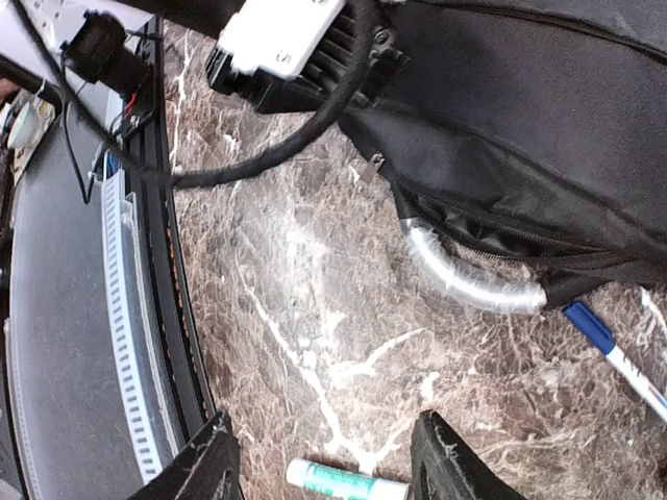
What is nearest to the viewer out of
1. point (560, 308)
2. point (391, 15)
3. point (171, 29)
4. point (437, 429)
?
point (437, 429)

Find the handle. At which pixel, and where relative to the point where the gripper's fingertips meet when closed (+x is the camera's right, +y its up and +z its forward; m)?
(459, 276), offset (0.081, 0.036, 0.111)

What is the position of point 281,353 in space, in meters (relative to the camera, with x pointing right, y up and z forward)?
(-0.031, -0.076, 0.256)

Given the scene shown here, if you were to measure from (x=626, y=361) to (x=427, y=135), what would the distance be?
0.19 m

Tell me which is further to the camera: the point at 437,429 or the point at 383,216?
the point at 383,216

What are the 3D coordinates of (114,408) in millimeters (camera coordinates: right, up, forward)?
(-227, -171, 314)

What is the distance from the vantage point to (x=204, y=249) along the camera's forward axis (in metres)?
0.31

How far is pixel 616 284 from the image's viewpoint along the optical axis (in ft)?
0.57

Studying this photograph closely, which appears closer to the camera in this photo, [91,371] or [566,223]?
[566,223]

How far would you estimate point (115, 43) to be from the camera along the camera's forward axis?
13.81 inches

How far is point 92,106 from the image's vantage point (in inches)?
20.22

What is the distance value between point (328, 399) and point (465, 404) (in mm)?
93

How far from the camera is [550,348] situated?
0.605 feet

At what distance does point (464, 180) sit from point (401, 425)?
0.16 meters

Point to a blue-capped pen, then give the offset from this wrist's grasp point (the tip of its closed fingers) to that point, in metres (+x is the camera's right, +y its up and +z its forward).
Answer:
(610, 349), offset (0.172, -0.008, 0.068)

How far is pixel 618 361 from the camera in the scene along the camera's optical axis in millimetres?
158

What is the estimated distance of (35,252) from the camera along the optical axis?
1.570 feet

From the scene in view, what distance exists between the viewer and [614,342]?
0.531ft

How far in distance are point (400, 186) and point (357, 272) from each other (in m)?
0.07
